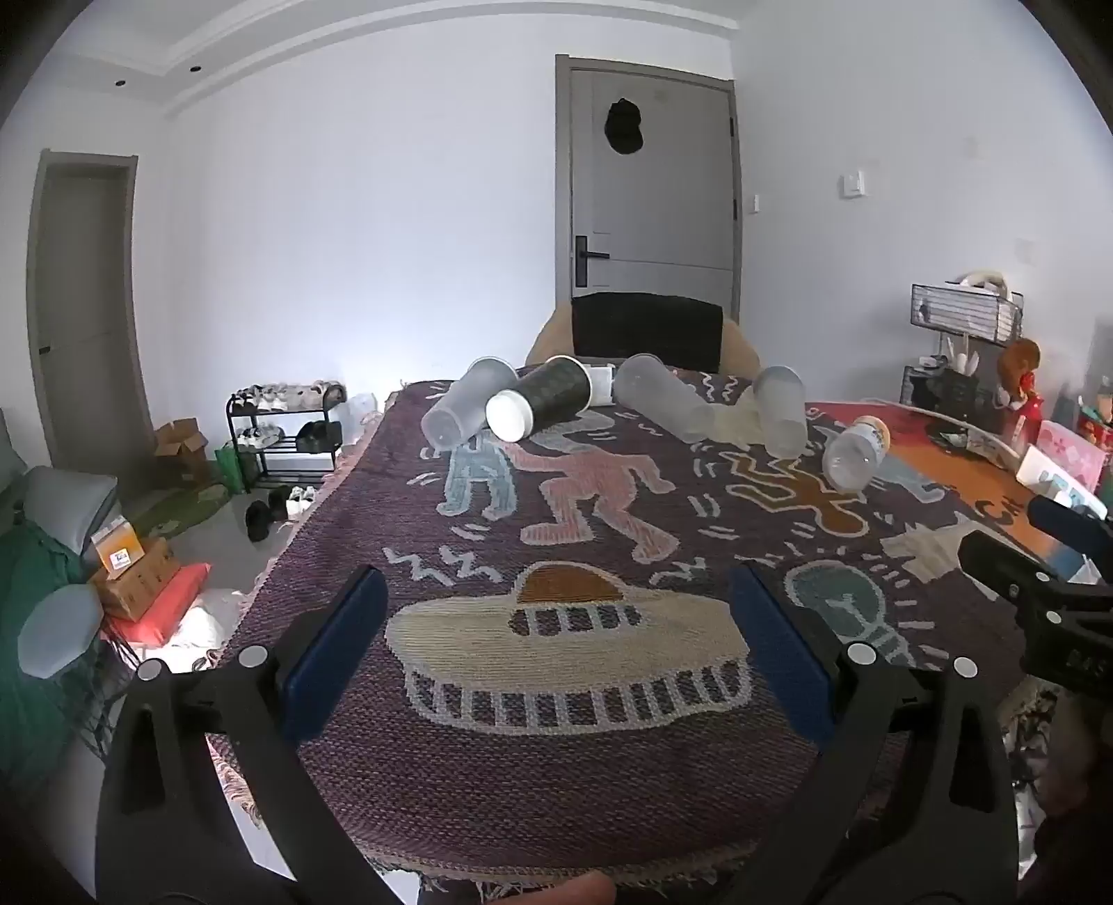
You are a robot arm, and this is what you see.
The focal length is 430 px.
the dark paper cup at (554,390) width - 7.0 centimetres
shallower of the frosted cup at (458,416) and the patterned cloth - The patterned cloth
